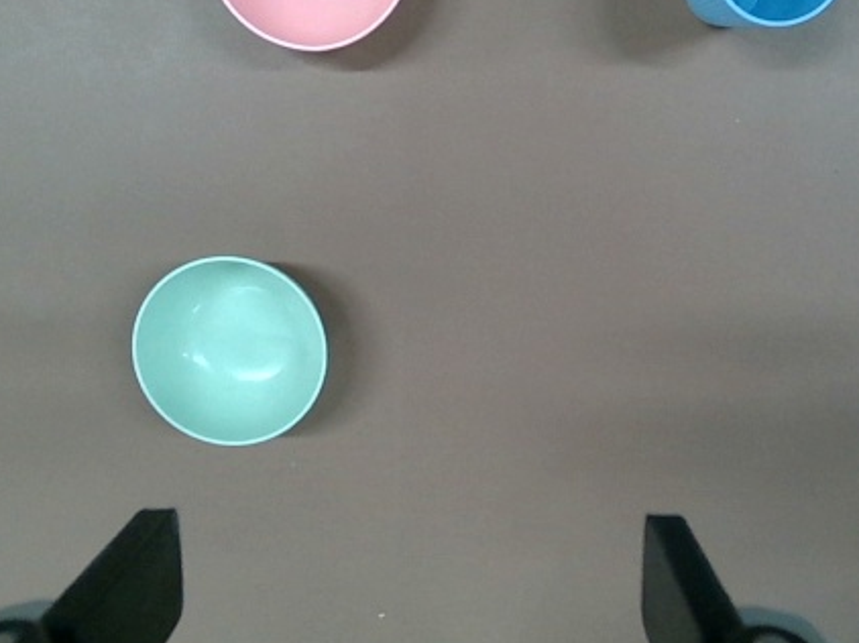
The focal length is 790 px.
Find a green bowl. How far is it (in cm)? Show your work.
Position in the image: (231, 348)
Opposite edges: (131, 351), (328, 351)
Span in the image = 328 - 131 = 197 px
Physical span ~ 13.8 cm
Distance = focal length * physical span / span in the image = 790 * 13.8 / 197 = 55.3 cm
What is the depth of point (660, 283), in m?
0.594
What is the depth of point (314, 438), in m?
0.612
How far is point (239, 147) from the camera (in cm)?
58.0
